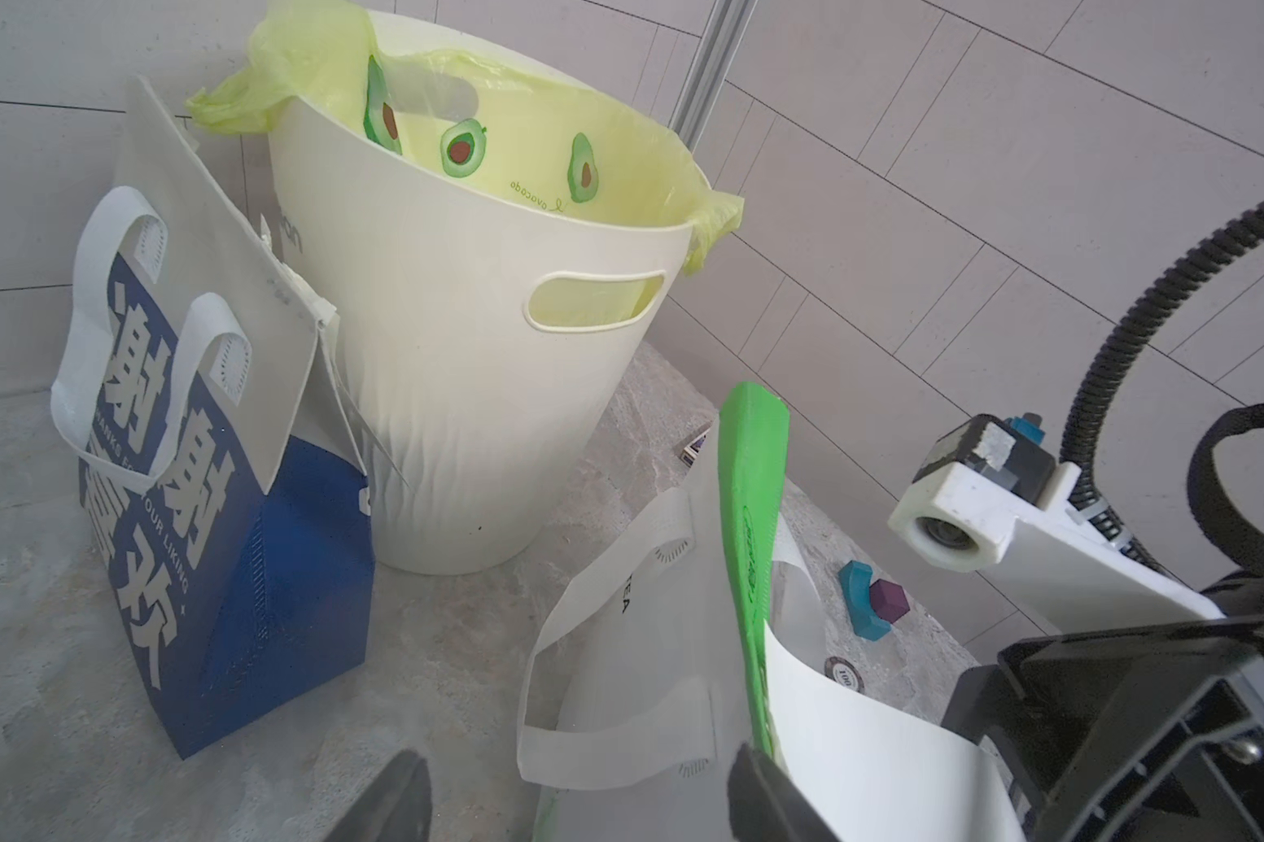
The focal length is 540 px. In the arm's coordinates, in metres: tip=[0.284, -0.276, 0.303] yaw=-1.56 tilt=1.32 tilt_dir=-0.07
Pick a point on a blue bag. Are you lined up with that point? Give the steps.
Blue bag: pixel (264, 605)
Where the gripper would land, going straight down: below the picture
Error right in the picture ≈ -0.109 m
Error up in the picture ≈ 0.117 m
Picture right, in the arm's axes = (cos(yaw), sin(yaw)) = (cos(-1.56), sin(-1.56)) = (0.011, -1.000)
Picture up, in the arm's axes = (-sin(yaw), cos(yaw)) = (1.000, 0.011)
Move = error right × picture right + error up × picture up = -0.109 × (0.011, -1.000) + 0.117 × (1.000, 0.011) = (0.116, 0.110) m
New position = tip + move = (0.284, -0.276) + (0.116, 0.110) = (0.400, -0.166) m
Distance to move = √(0.116² + 0.110²) = 0.160 m
Lined up (within 0.02 m)? 0.160 ≥ 0.02, so no
